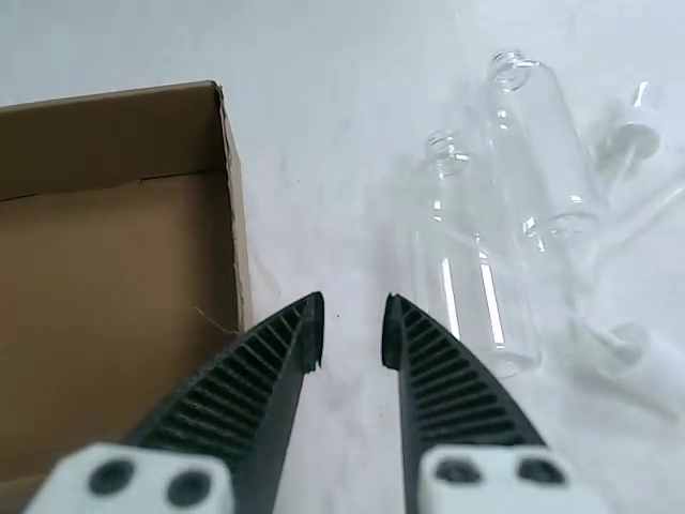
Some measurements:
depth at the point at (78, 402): 19.9 cm
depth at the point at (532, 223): 25.2 cm
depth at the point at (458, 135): 28.8 cm
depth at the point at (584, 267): 23.7 cm
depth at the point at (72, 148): 22.6 cm
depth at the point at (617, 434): 19.4 cm
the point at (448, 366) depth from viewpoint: 10.5 cm
